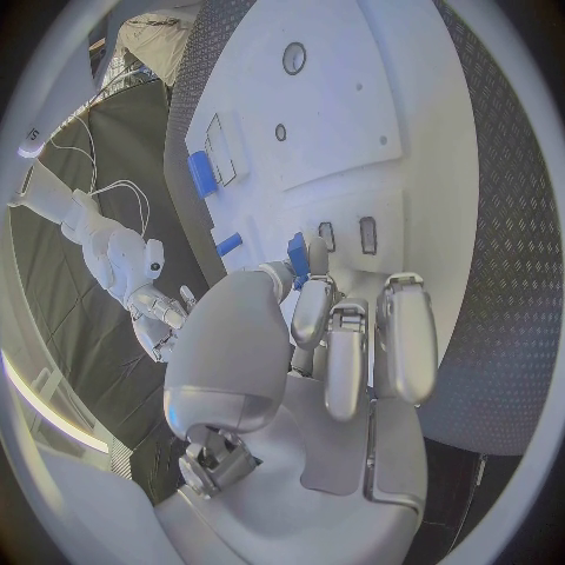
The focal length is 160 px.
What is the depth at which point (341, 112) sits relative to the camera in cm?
7.6

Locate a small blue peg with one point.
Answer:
[296, 258]

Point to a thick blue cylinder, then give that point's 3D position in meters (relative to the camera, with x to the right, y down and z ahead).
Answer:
(200, 175), at (-0.132, -0.135, 0.207)

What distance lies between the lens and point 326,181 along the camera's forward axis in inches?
4.59

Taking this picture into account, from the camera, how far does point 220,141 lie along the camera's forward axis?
15.0 centimetres

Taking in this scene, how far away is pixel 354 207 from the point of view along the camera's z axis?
0.342ft

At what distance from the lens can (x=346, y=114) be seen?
0.075 m

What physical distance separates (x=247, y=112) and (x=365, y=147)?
122 millimetres

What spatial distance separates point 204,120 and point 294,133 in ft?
0.591

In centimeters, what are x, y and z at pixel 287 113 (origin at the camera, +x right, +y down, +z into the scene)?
(0.2, -10.9, 9.9)

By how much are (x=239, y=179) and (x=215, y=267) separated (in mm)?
326

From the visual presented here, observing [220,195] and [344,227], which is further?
[220,195]

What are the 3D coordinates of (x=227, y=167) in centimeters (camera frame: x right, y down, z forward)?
(-6.8, -11.0, 16.2)

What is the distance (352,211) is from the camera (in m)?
0.107

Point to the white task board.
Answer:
(353,106)

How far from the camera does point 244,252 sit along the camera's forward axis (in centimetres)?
24.6

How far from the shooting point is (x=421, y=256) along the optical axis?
0.089 meters

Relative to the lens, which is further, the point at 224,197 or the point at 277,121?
the point at 224,197

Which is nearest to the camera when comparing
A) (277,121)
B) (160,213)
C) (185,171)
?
(277,121)

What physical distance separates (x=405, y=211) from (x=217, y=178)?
228 mm
